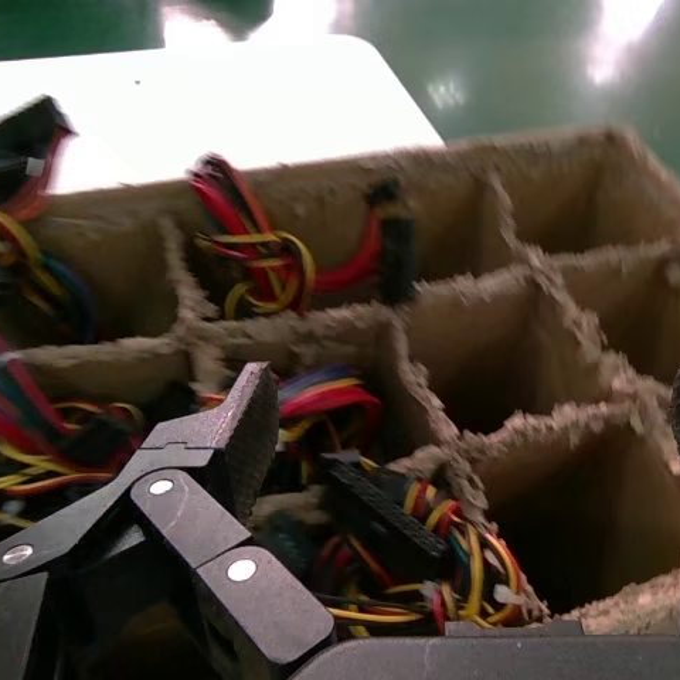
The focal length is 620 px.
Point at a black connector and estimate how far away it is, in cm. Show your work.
Pixel: (407, 548)
Opposite edges: (327, 481), (438, 574)
Size in pixels = sqrt((438 - 327)^2 + (574 - 481)^2) = 145 px
Real size ≈ 5.4 cm
Depth = focal length * real size / size in pixels = 620 * 5.4 / 145 = 23.1 cm
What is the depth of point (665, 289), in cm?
35.9
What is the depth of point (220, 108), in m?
0.790
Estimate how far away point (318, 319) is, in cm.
29.0
